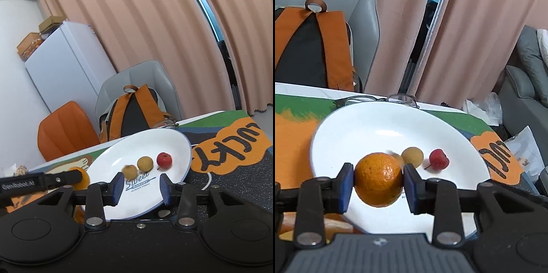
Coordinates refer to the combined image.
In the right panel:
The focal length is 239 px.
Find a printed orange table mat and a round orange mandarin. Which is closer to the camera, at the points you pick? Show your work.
Printed orange table mat: pixel (285, 142), depth ~ 27.3 cm
Round orange mandarin: pixel (378, 180), depth ~ 13.1 cm
Comparison: 13.1 < 27.3
Answer: round orange mandarin
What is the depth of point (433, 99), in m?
1.799
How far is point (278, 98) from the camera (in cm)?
33.5
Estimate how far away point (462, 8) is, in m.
1.376
